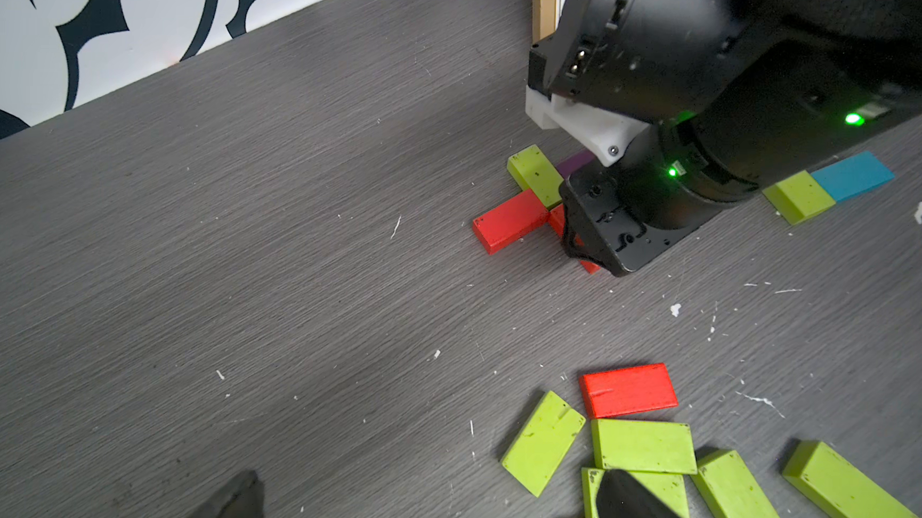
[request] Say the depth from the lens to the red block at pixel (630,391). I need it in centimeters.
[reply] It's roughly 24.9 cm from the lens.
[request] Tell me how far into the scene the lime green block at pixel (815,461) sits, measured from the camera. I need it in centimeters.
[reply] Roughly 22.7 cm.
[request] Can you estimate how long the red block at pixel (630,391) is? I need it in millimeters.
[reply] Somewhere around 61 mm.
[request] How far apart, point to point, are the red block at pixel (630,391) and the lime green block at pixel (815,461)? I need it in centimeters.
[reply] I'd say 11.4 cm.
